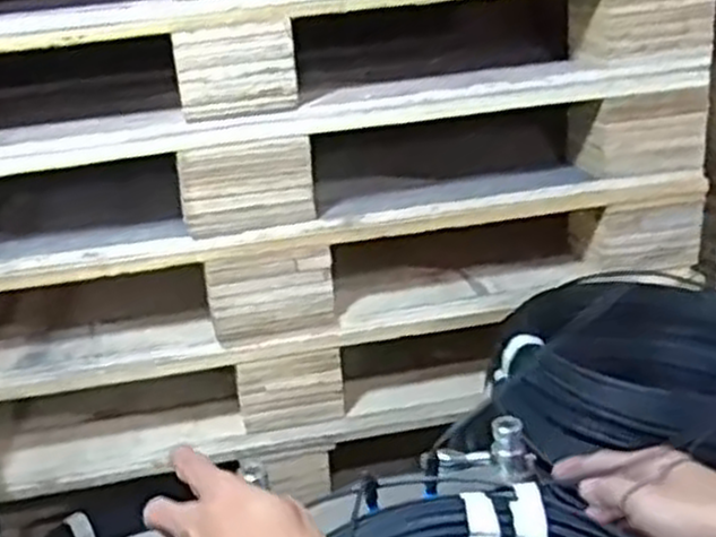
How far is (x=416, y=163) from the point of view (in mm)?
1173

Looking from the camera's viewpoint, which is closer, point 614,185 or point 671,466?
point 671,466

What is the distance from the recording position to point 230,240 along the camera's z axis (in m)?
0.971

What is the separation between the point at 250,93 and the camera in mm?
913

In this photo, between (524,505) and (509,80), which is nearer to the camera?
(524,505)

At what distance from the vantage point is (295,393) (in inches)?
40.48

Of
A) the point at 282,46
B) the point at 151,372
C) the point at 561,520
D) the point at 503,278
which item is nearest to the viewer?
the point at 561,520

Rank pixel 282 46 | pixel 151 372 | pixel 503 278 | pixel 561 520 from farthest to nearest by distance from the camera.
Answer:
pixel 503 278 > pixel 151 372 > pixel 282 46 > pixel 561 520

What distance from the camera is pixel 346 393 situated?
3.548ft

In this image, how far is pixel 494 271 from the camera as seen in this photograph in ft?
3.678

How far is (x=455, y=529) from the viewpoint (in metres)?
0.457

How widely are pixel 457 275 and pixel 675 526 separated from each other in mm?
663

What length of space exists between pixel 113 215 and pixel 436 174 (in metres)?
0.436

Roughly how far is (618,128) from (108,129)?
1.830ft

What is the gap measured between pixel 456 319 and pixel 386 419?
149 mm

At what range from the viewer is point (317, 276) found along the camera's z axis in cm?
99.1

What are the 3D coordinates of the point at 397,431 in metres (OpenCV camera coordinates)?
(0.048, 0.198, 1.069)

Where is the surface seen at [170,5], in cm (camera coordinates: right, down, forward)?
(-18.6, -25.9, 88.6)

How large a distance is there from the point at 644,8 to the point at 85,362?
0.710 metres

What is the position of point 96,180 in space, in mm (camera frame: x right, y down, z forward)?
(-348, -117, 1170)

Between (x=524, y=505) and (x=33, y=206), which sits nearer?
(x=524, y=505)

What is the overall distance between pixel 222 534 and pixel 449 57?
36.33 inches

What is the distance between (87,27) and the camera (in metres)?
0.869
